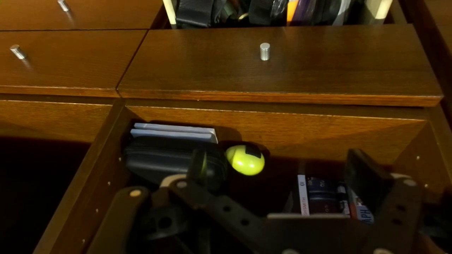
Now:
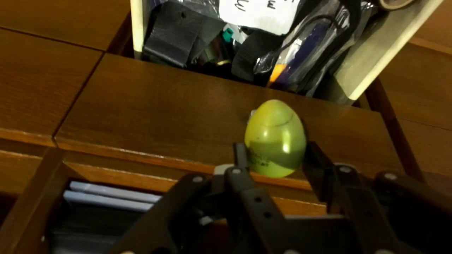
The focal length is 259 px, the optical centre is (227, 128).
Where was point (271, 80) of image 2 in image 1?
[288, 19]
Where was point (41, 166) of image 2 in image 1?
[111, 110]
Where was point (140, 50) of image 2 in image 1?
[174, 22]
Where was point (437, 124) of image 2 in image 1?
out of view
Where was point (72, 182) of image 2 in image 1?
[135, 124]
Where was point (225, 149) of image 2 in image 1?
[238, 79]
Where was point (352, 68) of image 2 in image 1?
out of view
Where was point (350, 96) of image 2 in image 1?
[376, 16]
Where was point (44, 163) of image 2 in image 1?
[113, 107]
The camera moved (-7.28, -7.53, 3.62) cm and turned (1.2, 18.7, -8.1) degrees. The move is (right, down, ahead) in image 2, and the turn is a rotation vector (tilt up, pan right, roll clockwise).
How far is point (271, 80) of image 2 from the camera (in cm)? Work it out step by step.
In image 1: (288, 19)
Lens distortion: small
Corrected for the turn = (288, 19) rotated by (-1.2, -18.7, 8.1) degrees = (216, 32)
Shift in x = 216 − 271 = -55 px
Pixels from centre = 216 − 227 = -11 px
Depth = (focal length × move right − pixels from centre × move ahead) ÷ shift = (259 × (-7.28) − (-11) × 3.62) ÷ (-55) = (-1885.52 − (-39.82)) ÷ (-55) = -1845.7 ÷ (-55) = 33.6 cm
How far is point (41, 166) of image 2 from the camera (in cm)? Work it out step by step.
In image 1: (111, 110)
Lens distortion: small
Corrected for the turn = (111, 110) rotated by (-1.2, -18.7, 8.1) degrees = (-8, 85)
Shift in y = 85 − 166 = -81 px
Pixels from centre = 85 − 128 = -43 px
Depth = (focal length × move down − pixels from centre × move ahead) ÷ shift = (259 × (-7.53) − (-43) × 3.62) ÷ (-81) = (-1950.27 − (-155.66)) ÷ (-81) = -1794.61 ÷ (-81) = 22.2 cm
